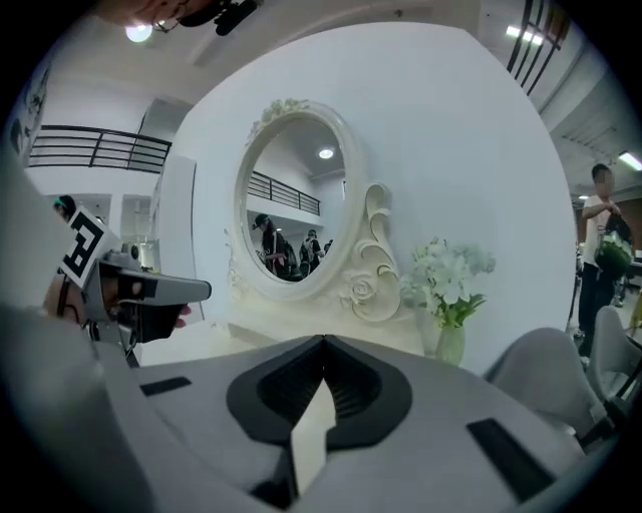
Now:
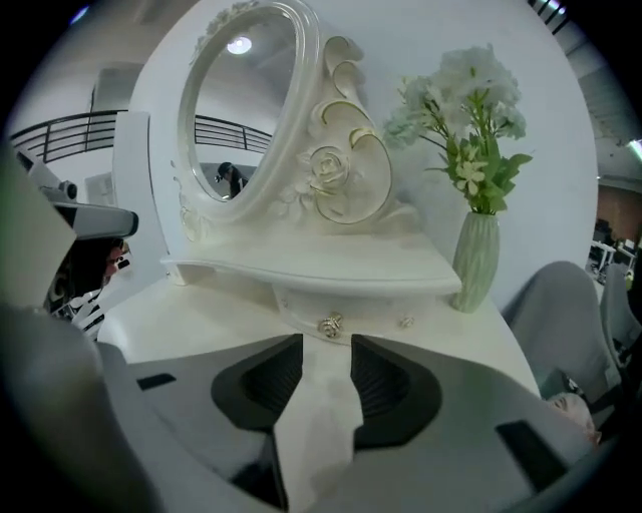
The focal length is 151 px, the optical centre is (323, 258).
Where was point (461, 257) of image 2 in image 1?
[440, 346]
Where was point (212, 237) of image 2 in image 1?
[259, 303]
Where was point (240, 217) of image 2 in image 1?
[291, 300]
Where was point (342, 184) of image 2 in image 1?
[370, 299]
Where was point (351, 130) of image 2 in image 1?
[379, 265]
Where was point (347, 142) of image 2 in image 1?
[375, 272]
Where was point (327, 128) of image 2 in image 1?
[363, 260]
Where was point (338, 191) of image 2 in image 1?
[367, 302]
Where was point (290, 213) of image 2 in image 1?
[332, 306]
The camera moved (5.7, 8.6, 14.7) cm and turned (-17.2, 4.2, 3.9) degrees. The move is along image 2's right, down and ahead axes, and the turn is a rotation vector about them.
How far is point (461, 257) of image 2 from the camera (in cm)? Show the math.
Match in image 1: (440, 346)
Lens distortion: too large to triangulate
Depth by eye ≈ 15.2 cm
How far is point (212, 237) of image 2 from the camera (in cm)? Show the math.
Match in image 1: (259, 303)
Lens distortion: too large to triangulate
Depth by eye ≈ 38.7 cm
